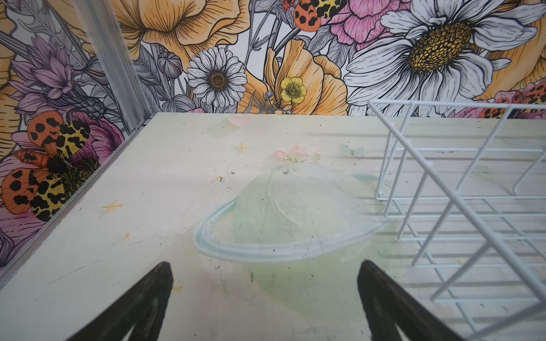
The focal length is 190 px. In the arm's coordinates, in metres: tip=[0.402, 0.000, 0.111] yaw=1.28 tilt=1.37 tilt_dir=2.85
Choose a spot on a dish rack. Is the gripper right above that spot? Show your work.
Dish rack: pixel (471, 220)
Going straight down, the gripper lands at: (263, 333)
Gap right in the image ~ 0.108 m
Gap up in the image ~ 0.018 m
Image right, in the arm's axes = (cos(yaw), sin(yaw)) = (cos(1.28), sin(1.28)) = (0.287, 0.958)
Image up, in the arm's axes = (-sin(yaw), cos(yaw)) = (-0.958, 0.287)
Move = gap right * image right + gap up * image up = 0.108 * (0.287, 0.958) + 0.018 * (-0.958, 0.287) = (0.014, 0.109) m
New position = tip + move = (0.402, 0.000) + (0.014, 0.109) = (0.416, 0.109) m
Distance to move = sqrt(0.014**2 + 0.109**2) = 0.110 m
Lined up (within 0.02 m)? 0.110 >= 0.02, so no
